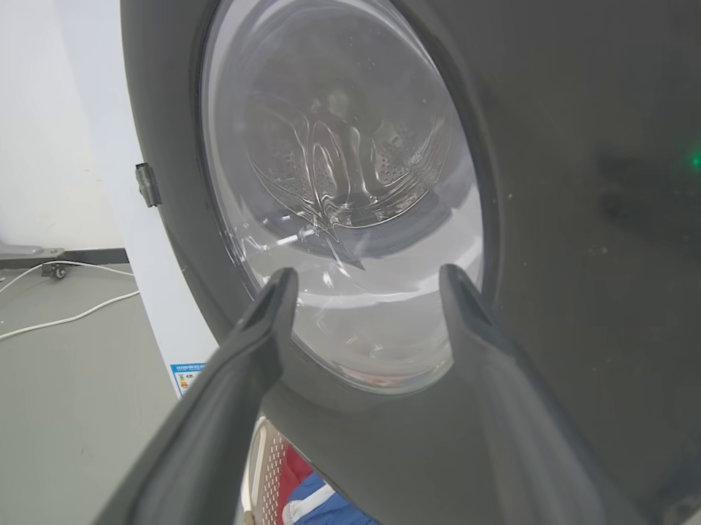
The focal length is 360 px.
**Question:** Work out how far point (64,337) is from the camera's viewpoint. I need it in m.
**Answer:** About 0.861 metres.

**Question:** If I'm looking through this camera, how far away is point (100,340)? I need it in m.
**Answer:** About 0.852 metres.

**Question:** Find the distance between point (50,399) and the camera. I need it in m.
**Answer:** About 0.714 metres.

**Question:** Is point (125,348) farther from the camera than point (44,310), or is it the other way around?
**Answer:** Point (44,310).

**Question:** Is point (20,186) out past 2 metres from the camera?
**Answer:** No.

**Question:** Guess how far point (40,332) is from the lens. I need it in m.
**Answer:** About 0.877 metres.

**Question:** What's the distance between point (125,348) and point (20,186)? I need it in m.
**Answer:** About 0.569 metres.

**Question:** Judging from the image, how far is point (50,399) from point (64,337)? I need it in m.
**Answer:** About 0.191 metres.

